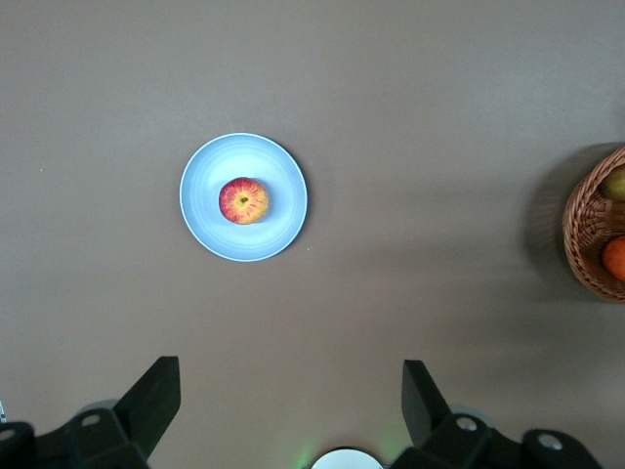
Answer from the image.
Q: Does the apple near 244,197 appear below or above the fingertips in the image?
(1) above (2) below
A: (1)
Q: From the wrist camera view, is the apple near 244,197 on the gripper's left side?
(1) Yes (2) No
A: (1)
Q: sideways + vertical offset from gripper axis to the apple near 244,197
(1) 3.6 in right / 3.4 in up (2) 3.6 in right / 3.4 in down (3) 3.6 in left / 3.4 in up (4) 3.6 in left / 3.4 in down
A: (3)
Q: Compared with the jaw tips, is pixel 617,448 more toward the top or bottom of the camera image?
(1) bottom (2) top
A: (1)
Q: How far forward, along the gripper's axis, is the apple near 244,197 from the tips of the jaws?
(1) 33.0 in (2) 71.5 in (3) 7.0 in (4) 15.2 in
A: (4)
